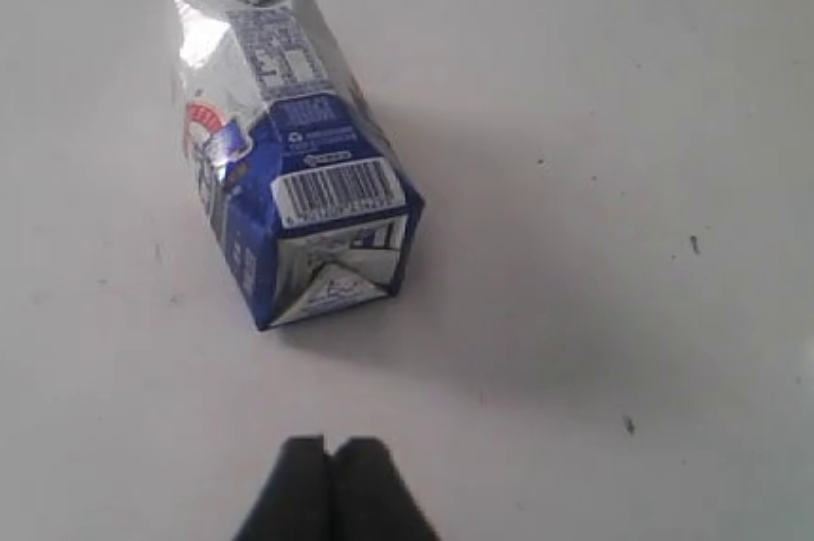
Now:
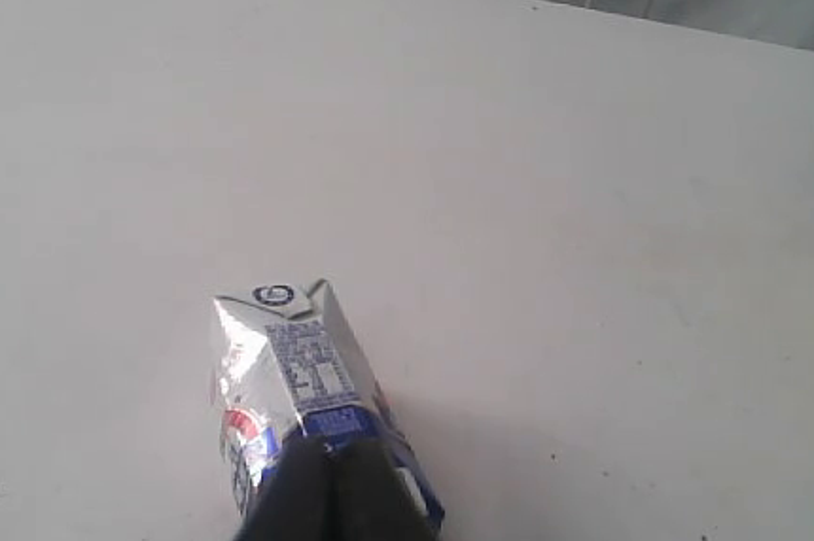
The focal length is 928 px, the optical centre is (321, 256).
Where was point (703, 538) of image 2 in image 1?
[692, 238]
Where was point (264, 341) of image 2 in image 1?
[225, 28]
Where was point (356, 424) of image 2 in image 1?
[329, 113]
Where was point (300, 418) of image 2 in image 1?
[267, 108]
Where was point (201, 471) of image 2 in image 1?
[165, 177]
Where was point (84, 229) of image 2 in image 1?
out of view
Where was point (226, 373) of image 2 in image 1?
[185, 66]
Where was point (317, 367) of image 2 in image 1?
[285, 55]
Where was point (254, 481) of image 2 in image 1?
[219, 175]
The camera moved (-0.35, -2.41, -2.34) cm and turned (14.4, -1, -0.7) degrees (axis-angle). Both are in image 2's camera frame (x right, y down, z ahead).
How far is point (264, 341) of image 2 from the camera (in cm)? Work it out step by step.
Same point in image 1: (225, 28)
Lens distortion: small
Corrected for the turn = (225, 28) rotated by (-14.4, 1, 0.7) degrees = (245, 265)
Parallax in y = 265 - 341 = -76 px
Pixels from centre = 265 - 256 = 9 px
Depth = (focal length · move down - pixels from centre · move ahead) / parallax = (928 · (-2.41) - 9 · (-2.34)) / (-76) = (-2236.48 - (-21.06)) / (-76) = -2215.42 / (-76) = 29.2 cm
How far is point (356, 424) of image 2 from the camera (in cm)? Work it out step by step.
Same point in image 1: (329, 113)
Lens distortion: small
Corrected for the turn = (329, 113) rotated by (-14.4, 1, 0.7) degrees = (345, 348)
Parallax in y = 348 - 424 = -76 px
Pixels from centre = 348 - 256 = 92 px
Depth = (focal length · move down - pixels from centre · move ahead) / parallax = (928 · (-2.41) - 92 · (-2.34)) / (-76) = (-2236.48 - (-215.28)) / (-76) = -2021.2 / (-76) = 26.6 cm
